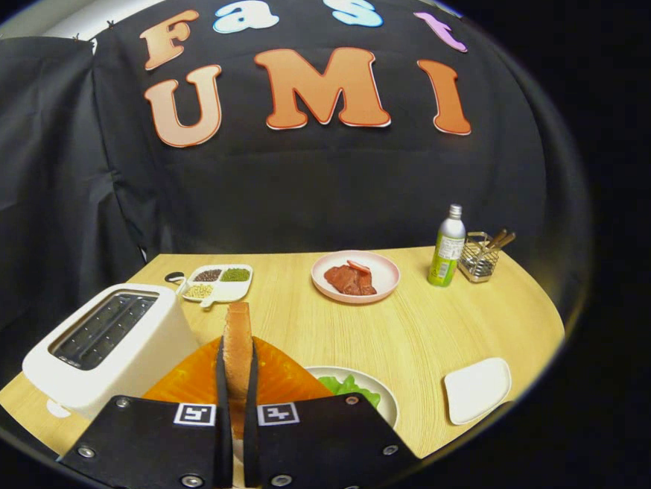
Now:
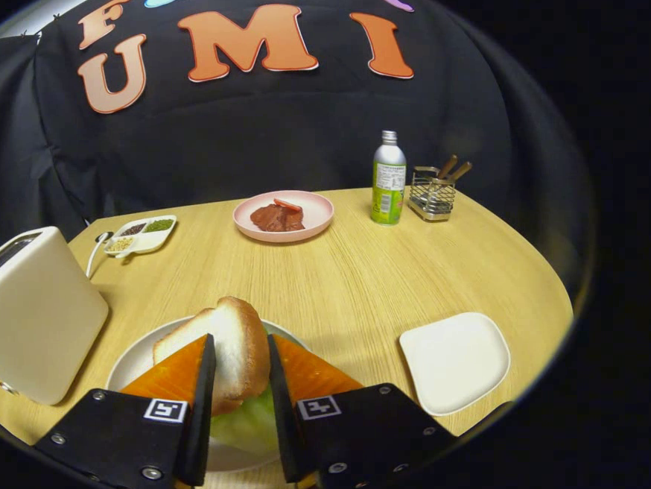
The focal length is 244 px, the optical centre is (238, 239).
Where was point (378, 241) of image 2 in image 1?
[433, 302]
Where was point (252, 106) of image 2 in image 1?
[326, 160]
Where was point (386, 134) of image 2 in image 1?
[453, 209]
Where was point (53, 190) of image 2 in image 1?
[112, 217]
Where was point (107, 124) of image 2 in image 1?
[173, 157]
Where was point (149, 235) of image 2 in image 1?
[228, 284]
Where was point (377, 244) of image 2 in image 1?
[432, 304]
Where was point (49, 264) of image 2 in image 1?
[172, 329]
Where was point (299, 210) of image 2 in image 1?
[368, 272]
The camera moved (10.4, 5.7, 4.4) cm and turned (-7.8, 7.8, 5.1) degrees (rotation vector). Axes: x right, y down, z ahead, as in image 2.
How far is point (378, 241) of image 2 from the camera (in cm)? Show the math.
Match in image 1: (433, 302)
Lens distortion: too large to triangulate
Depth ≈ 38.3 cm
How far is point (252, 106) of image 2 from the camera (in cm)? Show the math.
Match in image 1: (326, 160)
Lens distortion: too large to triangulate
Depth ≈ 60.2 cm
